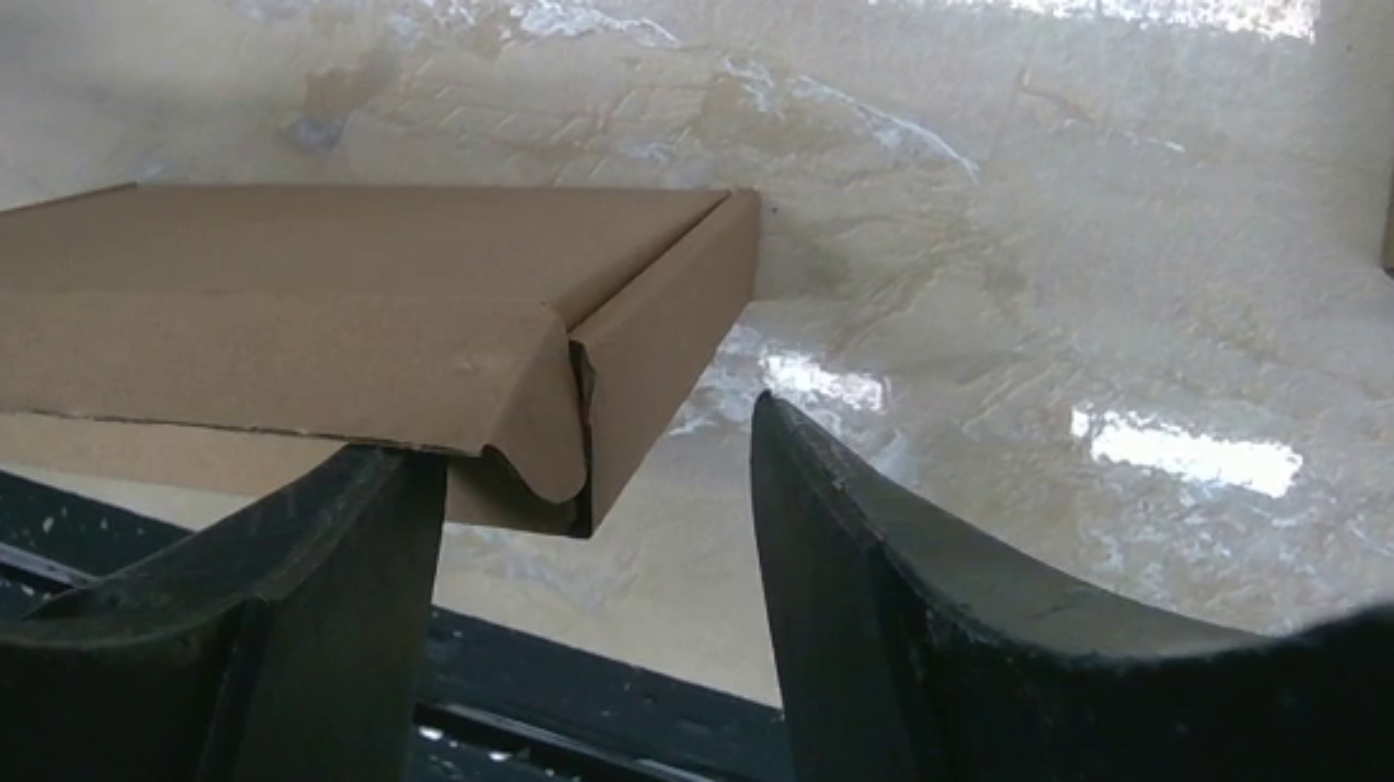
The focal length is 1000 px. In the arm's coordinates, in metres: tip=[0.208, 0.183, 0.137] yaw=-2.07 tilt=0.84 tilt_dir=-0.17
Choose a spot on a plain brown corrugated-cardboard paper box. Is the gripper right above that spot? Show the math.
Plain brown corrugated-cardboard paper box: pixel (194, 338)
Going straight down, the gripper lands at: (592, 417)
Gap right in the image ≈ -0.055 m
Gap up in the image ≈ 0.012 m
Image right, in the arm's axes = (cos(yaw), sin(yaw)) = (cos(-2.07), sin(-2.07)) = (-0.479, -0.878)
Image up, in the arm's axes = (-sin(yaw), cos(yaw)) = (0.878, -0.479)
Move = gap right × image right + gap up × image up = -0.055 × (-0.479, -0.878) + 0.012 × (0.878, -0.479) = (0.037, 0.043) m
Goal = tip + move = (0.208, 0.183) + (0.037, 0.043) = (0.245, 0.226) m
Distance to move = √(0.037² + 0.043²) = 0.057 m
Lined up (within 0.02 m)? 0.057 ≥ 0.02, so no
